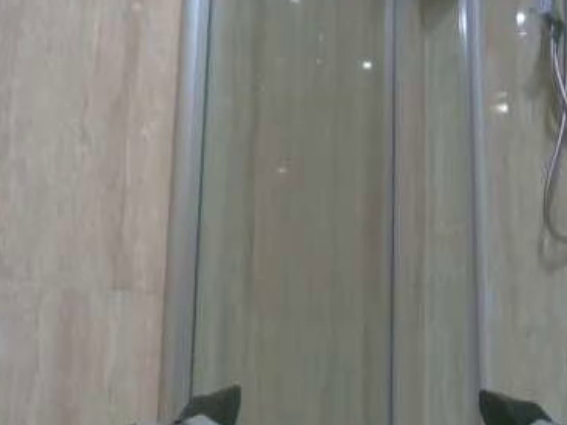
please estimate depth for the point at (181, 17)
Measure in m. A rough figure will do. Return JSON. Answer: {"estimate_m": 0.85}
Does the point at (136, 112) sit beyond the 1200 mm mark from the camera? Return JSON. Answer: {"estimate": false}
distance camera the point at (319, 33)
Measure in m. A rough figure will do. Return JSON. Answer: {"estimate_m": 0.71}
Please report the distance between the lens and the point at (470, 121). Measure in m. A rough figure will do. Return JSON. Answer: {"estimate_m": 0.56}
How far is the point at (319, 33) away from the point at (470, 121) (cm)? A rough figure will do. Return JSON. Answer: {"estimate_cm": 25}
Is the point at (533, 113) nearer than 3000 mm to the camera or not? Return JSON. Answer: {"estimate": true}
